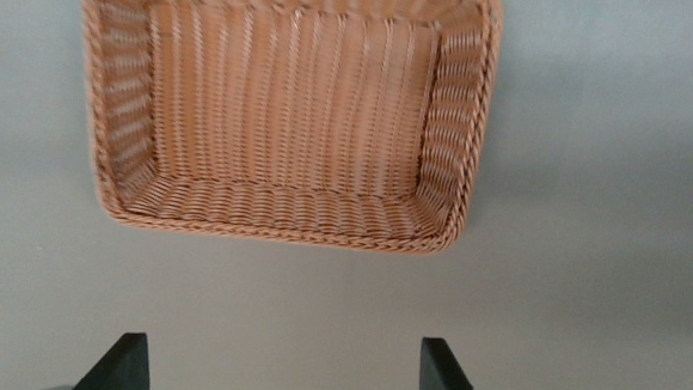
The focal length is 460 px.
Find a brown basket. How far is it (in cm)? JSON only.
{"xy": [288, 98], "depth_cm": 45.6}
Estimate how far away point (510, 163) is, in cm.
47.8
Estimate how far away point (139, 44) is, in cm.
43.4
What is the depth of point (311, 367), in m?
0.561
